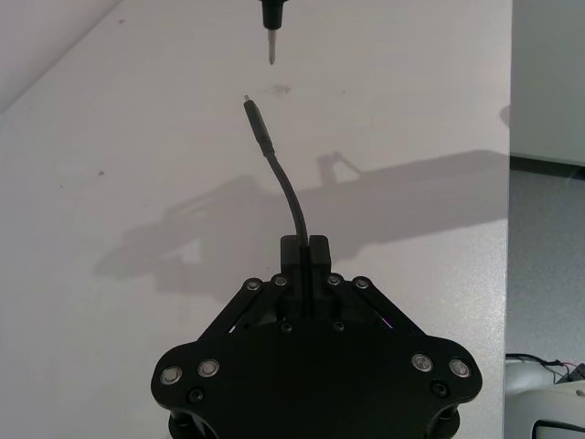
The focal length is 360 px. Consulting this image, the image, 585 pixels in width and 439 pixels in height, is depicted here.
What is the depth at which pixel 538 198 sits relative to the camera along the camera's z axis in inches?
44.10

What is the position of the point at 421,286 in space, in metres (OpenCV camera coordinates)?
(0.090, 0.045, 0.248)

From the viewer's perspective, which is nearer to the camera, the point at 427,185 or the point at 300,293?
the point at 300,293

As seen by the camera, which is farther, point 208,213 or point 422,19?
point 422,19

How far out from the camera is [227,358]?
0.108 meters

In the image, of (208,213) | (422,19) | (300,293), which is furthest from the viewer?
(422,19)

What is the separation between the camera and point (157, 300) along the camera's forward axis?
0.918ft

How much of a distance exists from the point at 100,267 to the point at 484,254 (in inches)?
11.97

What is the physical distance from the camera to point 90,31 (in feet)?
1.748

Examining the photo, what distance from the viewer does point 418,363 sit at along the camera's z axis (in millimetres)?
106

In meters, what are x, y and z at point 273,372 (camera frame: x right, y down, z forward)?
(-0.005, 0.044, 0.103)

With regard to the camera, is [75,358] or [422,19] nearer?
[75,358]

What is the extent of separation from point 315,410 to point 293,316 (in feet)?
0.188

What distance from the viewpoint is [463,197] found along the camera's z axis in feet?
0.936

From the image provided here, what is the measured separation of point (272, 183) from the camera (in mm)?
329

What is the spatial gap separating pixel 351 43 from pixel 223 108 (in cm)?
17.6

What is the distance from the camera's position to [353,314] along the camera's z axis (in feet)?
0.468

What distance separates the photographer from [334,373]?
0.102m

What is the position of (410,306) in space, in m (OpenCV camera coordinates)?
(0.080, 0.058, 0.241)

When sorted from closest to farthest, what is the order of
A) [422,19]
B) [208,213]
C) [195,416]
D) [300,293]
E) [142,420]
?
[195,416], [300,293], [142,420], [208,213], [422,19]

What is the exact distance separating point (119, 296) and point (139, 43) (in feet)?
1.260

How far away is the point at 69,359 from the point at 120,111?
0.918 ft

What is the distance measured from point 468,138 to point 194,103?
292 mm
